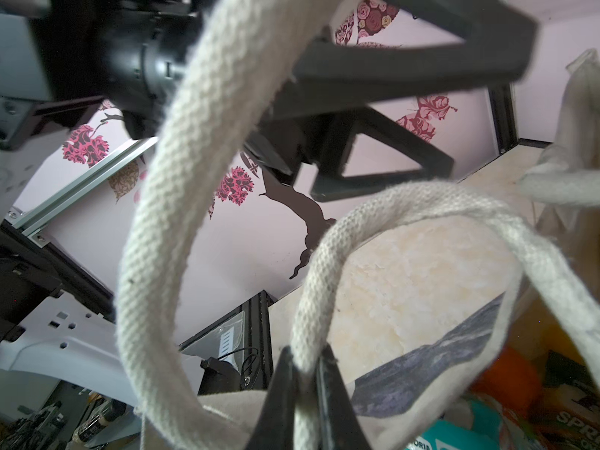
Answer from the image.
From the camera's viewpoint, is pixel x=123, y=179 closer in than pixel x=37, y=156?
no
Distance from camera: which is greater, pixel x=291, y=169 or pixel x=596, y=26?
Pixel x=596, y=26, I'd say.
Pixel x=446, y=169 closer than pixel x=127, y=178?
yes
What's the z-distance of pixel x=115, y=136 from the camera? [meters]
Estimated at 0.488 meters.
Estimate the true distance between pixel x=596, y=26 and pixel x=127, y=178. [meters]
Around 0.866 meters.
